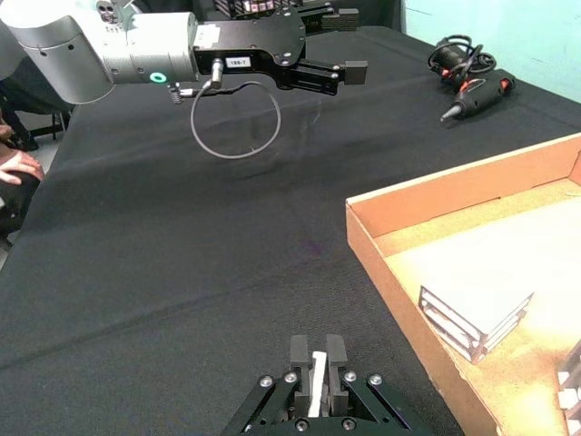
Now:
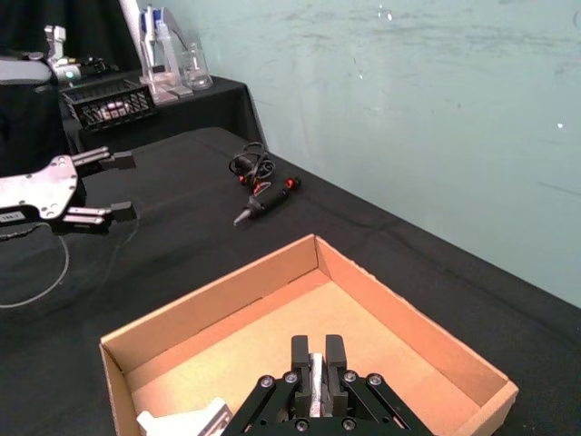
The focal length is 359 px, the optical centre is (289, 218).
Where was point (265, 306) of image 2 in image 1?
[507, 207]
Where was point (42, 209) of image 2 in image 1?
[275, 55]
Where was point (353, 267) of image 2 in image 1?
out of view
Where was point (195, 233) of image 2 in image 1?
[391, 125]
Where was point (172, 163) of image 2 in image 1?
[340, 56]
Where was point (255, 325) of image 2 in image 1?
[500, 224]
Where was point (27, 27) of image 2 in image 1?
out of view
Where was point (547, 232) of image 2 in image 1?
out of view
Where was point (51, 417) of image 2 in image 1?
[284, 267]
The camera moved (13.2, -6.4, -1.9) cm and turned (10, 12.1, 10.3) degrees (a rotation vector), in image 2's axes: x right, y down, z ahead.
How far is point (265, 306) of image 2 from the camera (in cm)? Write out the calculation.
Same point in image 1: (507, 207)
Lens distortion: small
Without the rotation = (507, 207) rotated by (-10, -12.1, -10.3) degrees = (415, 239)
Disparity in x = 415 - 265 = 150 px
Pixels from centre = 415 - 289 = 126 px
Depth = (focal length * move right - pixels from centre * move ahead) / disparity = (359 * 13.2 - 126 * (-1.9)) / 150 = (4738.8 - (-239.4)) / 150 = 4978.2 / 150 = 33.2 cm
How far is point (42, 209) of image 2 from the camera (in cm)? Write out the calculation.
Same point in image 1: (275, 55)
Lens distortion: small
Without the rotation = (275, 55) rotated by (-10, -12.1, -10.3) degrees = (178, 133)
Disparity in x = 178 - 42 = 136 px
Pixels from centre = 178 - 289 = -111 px
Depth = (focal length * move right - pixels from centre * move ahead) / disparity = (359 * 13.2 - (-111) * (-1.9)) / 136 = (4738.8 - 210.9) / 136 = 4527.9 / 136 = 33.3 cm
